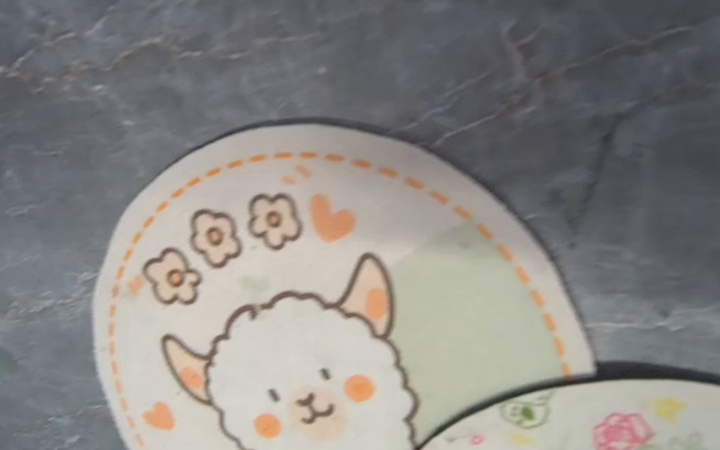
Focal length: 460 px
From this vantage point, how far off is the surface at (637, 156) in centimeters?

11.7 cm, roughly.

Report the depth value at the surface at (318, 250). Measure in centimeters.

14.7 cm from the camera.

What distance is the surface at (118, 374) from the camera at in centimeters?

18.3 cm.

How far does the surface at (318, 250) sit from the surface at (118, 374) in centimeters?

Roughly 10.1 cm.

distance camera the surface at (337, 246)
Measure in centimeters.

Approximately 14.5 cm.

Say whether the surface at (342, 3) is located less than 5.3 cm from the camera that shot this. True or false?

False

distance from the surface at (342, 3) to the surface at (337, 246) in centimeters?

Straight line: 6.5 cm.

